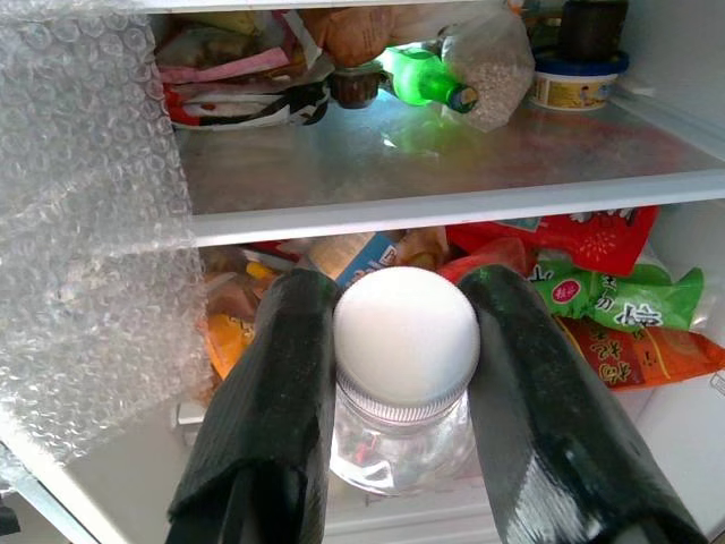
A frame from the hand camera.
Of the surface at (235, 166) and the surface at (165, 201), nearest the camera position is the surface at (165, 201).
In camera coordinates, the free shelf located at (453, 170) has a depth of 17 inches.
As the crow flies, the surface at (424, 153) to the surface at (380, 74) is 6 inches.
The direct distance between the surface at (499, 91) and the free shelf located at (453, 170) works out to 5 inches.
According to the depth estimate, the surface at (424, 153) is 18 inches from the camera.
